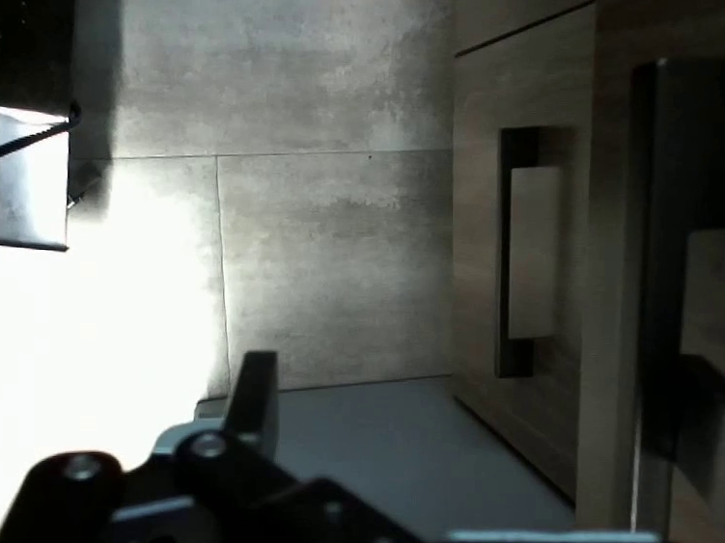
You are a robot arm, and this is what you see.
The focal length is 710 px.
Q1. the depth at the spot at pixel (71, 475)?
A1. Roughly 0.101 m.

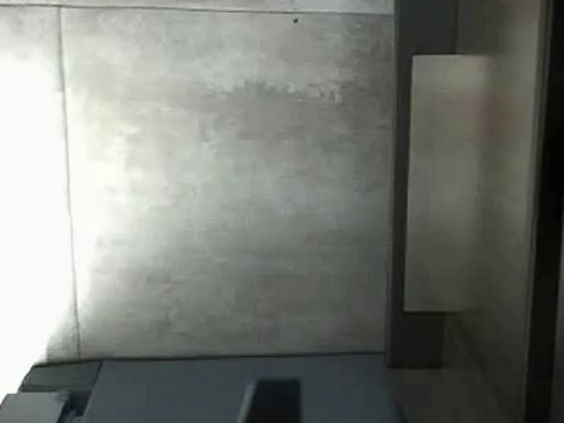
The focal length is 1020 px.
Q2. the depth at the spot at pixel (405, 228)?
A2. Roughly 0.600 m.

